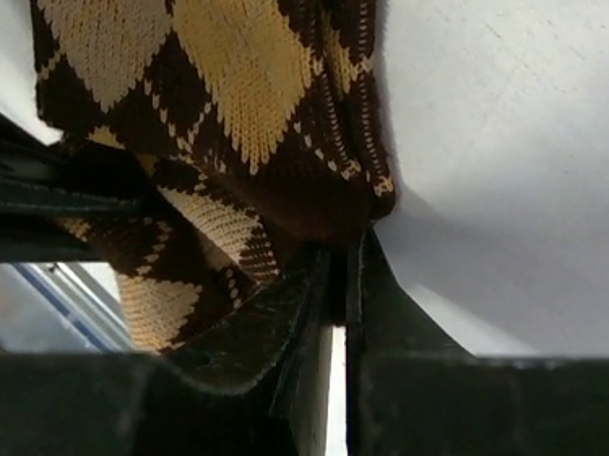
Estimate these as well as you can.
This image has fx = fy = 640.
If I'm looking through this camera, how far away is the point at (353, 281) in centimeters? Just the number.
11.0
How far does the point at (163, 164) lie from the point of view of this shot in centimeters? Just the number.
16.6
Which is nearer to us in this shot, the point at (382, 62) or the point at (13, 133)?
point at (382, 62)
whether the point at (510, 252) is farther from the viewer than the point at (382, 312)
yes
What's the distance to the point at (332, 55) from the camera position in centimeters? Just the number.
11.0
